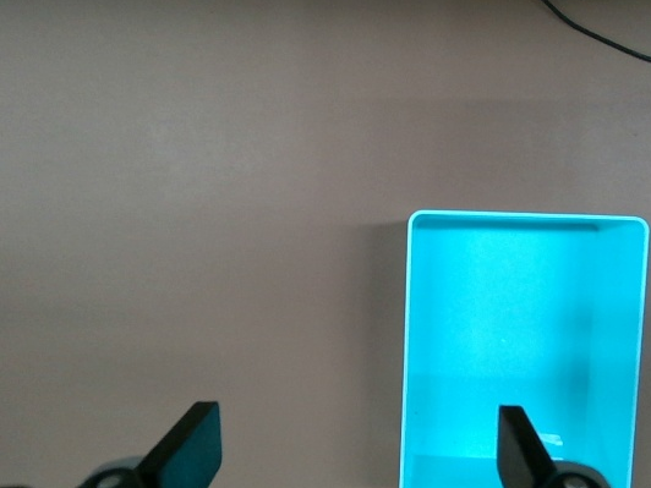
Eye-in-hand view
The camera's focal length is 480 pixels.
Question: Hey, is the turquoise bin @ (x=526, y=301) within 80 cm of your fingertips right now?
Answer: yep

